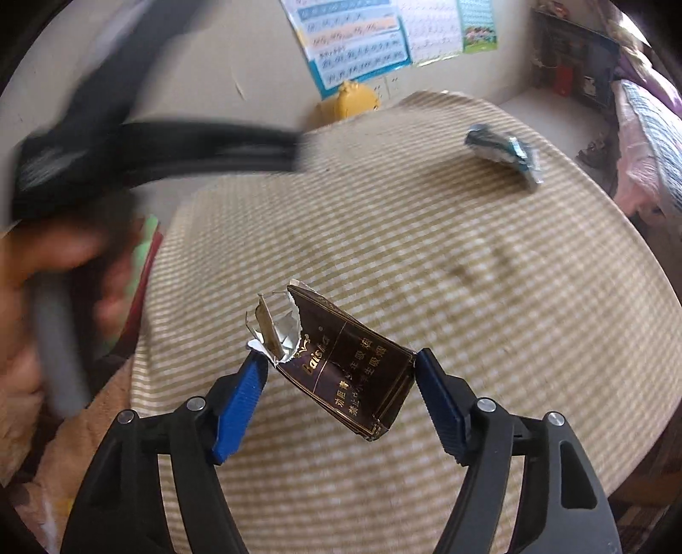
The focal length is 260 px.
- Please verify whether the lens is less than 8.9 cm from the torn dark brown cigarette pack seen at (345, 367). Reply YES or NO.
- NO.
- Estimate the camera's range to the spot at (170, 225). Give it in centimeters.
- Its depth is about 32 cm.
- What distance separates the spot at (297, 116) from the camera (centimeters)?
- 57 cm or so.
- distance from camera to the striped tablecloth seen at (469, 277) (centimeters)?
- Depth: 17 cm.
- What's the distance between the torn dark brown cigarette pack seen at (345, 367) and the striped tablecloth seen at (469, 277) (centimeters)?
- Roughly 11 cm.
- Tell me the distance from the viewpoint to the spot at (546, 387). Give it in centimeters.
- Depth: 12 cm.
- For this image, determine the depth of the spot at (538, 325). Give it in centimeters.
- The camera is 14 cm from the spot at (538, 325).
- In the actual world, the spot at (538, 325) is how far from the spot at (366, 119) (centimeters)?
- Around 35 cm.
